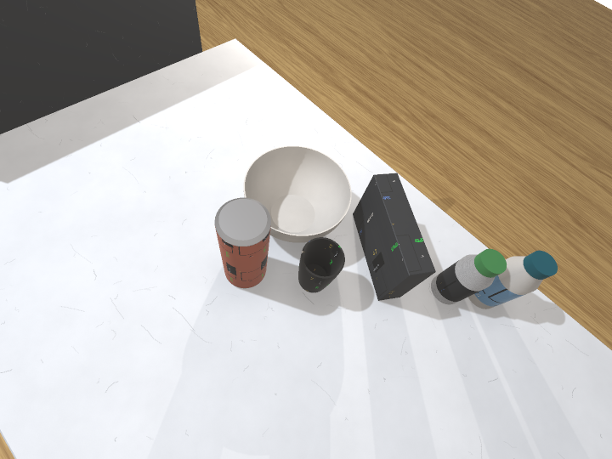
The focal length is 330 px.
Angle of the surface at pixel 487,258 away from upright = 90 degrees
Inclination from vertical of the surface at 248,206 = 90 degrees
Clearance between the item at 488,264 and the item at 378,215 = 0.048 m
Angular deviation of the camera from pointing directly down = 29 degrees
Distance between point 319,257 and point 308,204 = 0.098 m
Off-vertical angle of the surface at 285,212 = 90 degrees
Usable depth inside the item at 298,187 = 0.064 m
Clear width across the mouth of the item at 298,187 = 0.136 m
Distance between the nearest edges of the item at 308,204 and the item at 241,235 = 0.012 m
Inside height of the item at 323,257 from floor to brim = 0.066 m
